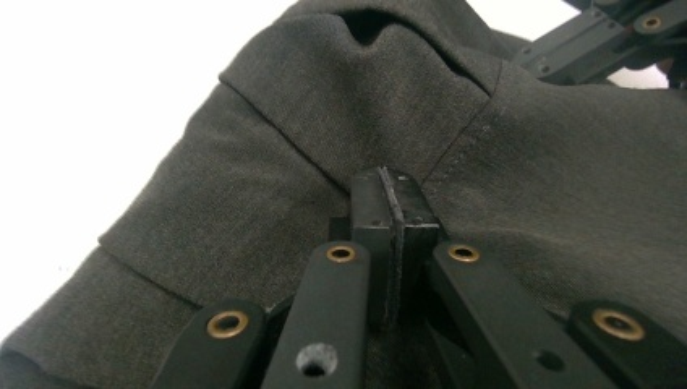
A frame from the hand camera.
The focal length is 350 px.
I'd like the distance from the camera to the spot at <214, 261>.
a. 4.7 inches
b. 18.3 inches
c. 9.3 inches
d. 36.2 inches
-> a
Length of the straight line joining the spot at <214, 261> and the spot at <102, 57>?
a. 7.6 inches
b. 20.9 inches
c. 12.6 inches
d. 4.6 inches
-> d
Please report the distance between the lens and the spot at <167, 15>.
a. 15.2 inches
b. 3.4 inches
c. 7.2 inches
d. 32.1 inches
-> c
Say which is more distant from the camera: the spot at <320, 284> or the spot at <289, 179>.
a. the spot at <320, 284>
b. the spot at <289, 179>
-> b
What's the camera depth reading for the spot at <102, 57>?
a. 6.3 inches
b. 9.6 inches
c. 4.1 inches
d. 2.7 inches
-> a
From the camera, how far is the spot at <554, 72>?
a. 2.2 inches
b. 3.6 inches
c. 9.2 inches
d. 5.7 inches
-> d
